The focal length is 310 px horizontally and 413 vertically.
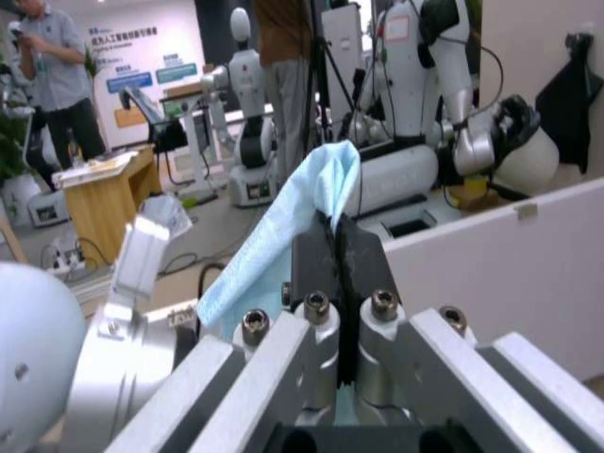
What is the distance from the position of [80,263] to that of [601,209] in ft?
7.513

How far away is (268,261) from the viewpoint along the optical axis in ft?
0.485

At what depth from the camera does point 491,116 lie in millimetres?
1026

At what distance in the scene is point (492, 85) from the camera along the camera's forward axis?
1674 millimetres

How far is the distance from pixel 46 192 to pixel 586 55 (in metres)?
3.612

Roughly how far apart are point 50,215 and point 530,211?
3.260 m

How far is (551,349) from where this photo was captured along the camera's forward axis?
2.376 ft

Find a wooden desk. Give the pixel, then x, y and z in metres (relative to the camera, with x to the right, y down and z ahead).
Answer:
[110,189], at (-1.083, -0.158, 1.713)

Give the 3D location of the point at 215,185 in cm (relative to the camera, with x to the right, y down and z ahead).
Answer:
(-77.0, -27.3, 270.4)

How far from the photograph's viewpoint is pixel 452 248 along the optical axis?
61.3cm

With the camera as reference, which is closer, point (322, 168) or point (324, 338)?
point (324, 338)

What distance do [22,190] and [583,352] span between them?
11.844 feet

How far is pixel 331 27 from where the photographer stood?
7.443 feet

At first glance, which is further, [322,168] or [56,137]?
[56,137]

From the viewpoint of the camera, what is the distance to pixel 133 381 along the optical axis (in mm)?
182

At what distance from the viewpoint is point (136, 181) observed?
2019 mm

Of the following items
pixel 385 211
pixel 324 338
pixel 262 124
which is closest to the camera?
pixel 324 338

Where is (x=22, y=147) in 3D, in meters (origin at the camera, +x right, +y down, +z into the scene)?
(-2.338, -0.497, 2.534)
